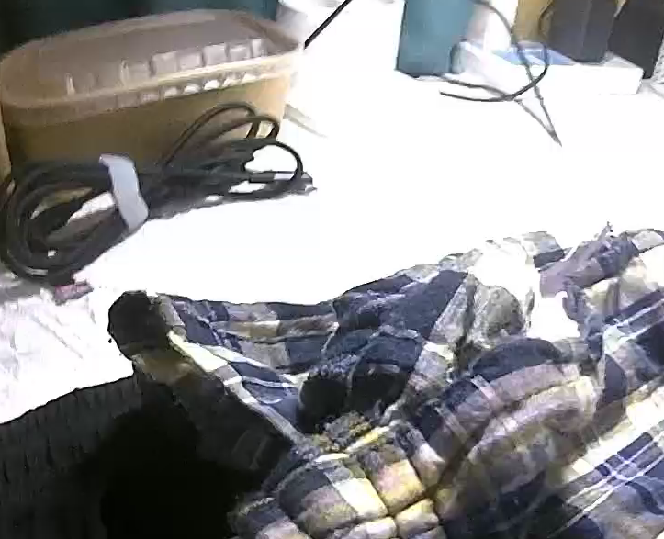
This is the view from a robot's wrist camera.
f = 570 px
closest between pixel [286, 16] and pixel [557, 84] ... Pixel [286, 16].
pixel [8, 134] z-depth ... 23.3 centimeters.
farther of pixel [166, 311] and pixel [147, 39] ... Pixel [147, 39].
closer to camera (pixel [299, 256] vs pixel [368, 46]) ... Pixel [299, 256].
